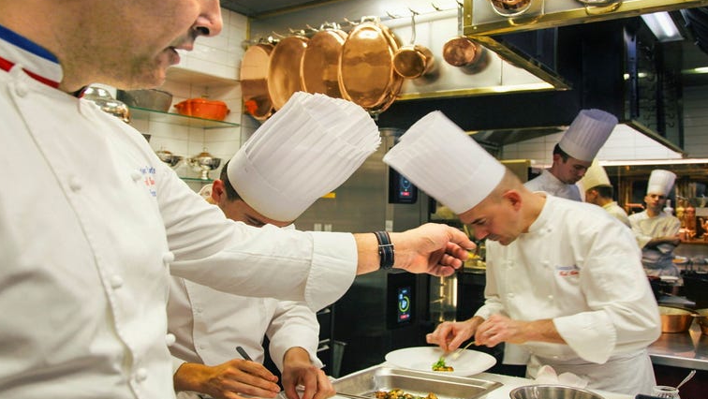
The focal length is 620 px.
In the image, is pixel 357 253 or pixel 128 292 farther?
pixel 357 253

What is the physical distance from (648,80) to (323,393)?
4.18 m

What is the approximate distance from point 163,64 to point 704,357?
2898 millimetres

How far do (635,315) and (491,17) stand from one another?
4.06 feet

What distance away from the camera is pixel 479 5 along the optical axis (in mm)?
2418

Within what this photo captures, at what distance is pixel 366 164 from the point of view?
465 centimetres

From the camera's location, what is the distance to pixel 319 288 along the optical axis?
4.96ft

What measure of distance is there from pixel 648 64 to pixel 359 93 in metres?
2.34

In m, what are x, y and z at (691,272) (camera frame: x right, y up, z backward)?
(3.28, -0.70, -6.11)

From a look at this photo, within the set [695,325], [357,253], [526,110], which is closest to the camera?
[357,253]

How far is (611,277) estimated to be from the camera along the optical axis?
2.39 m

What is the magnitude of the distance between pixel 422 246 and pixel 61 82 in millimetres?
1091

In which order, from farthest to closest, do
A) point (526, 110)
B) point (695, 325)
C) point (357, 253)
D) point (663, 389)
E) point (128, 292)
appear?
point (526, 110), point (695, 325), point (663, 389), point (357, 253), point (128, 292)

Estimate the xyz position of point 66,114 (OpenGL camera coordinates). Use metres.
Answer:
(-0.44, 0.13, -0.95)

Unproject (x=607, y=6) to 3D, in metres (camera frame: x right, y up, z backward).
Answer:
(0.89, 0.68, -2.16)

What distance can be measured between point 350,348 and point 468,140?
2273 millimetres

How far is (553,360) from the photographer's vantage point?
257 centimetres

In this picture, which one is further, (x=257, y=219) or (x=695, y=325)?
(x=695, y=325)

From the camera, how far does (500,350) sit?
164 inches

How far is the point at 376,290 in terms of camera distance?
13.9 feet

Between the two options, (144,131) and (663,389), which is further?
(144,131)

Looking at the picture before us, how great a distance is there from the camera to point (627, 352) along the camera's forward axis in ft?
8.07

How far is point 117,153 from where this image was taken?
1101mm
